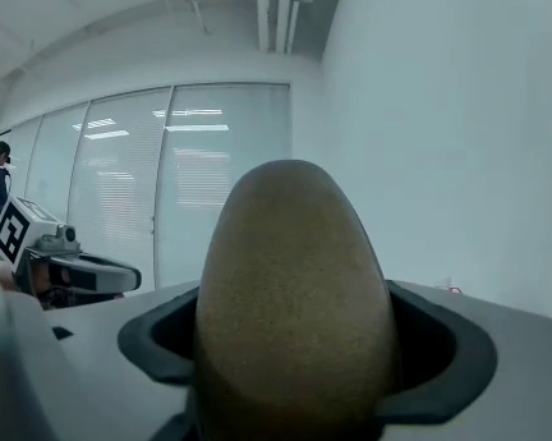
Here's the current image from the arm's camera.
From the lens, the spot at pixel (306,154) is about 145 centimeters away.
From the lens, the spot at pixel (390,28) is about 40 centimeters away.
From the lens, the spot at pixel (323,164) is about 144 centimeters away.
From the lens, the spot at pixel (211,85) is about 149 centimeters away.
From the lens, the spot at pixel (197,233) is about 148 centimeters away.
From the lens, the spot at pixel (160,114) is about 149 centimeters away.
